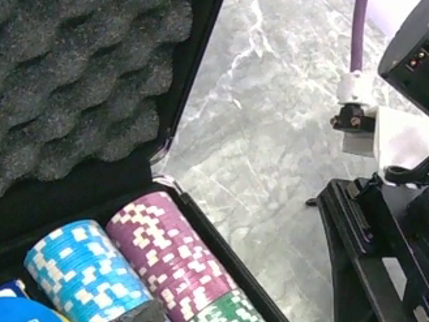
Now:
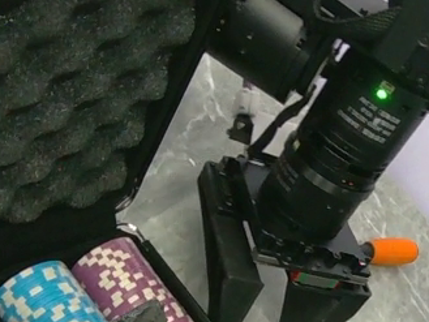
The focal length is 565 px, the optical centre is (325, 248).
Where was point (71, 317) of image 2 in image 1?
[102, 280]
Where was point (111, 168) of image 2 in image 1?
[142, 118]
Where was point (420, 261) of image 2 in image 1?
out of view
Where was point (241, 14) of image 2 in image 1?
moved
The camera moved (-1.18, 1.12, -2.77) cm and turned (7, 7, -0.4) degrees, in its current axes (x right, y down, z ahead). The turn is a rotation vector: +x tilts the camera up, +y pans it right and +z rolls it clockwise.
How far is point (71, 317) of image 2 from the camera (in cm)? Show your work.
Same point in image 1: (102, 280)
Lens distortion: small
With the camera's turn undone = (102, 280) rotated by (-7, -7, 0.4) degrees = (13, 352)
Parallax in x = 13 - 71 = -58 px
Pixels from centre = 13 - 325 = -312 px
Depth = (focal length × move right - pixels from centre × move ahead) / parallax = (565 × (-1.18) - (-312) × (-2.77)) / (-58) = (-666.7 - 864.24) / (-58) = -1530.94 / (-58) = 26.4 cm
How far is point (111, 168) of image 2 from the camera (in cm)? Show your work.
Same point in image 1: (142, 118)
Lens distortion: small
With the camera's turn undone = (142, 118) rotated by (-7, -7, 0.4) degrees = (68, 183)
Parallax in x = 68 - 111 = -43 px
Pixels from centre = 68 - 325 = -257 px
Depth = (focal length × move right - pixels from centre × move ahead) / parallax = (565 × (-1.18) - (-257) × (-2.77)) / (-43) = (-666.7 - 711.89) / (-43) = -1378.59 / (-43) = 32.1 cm
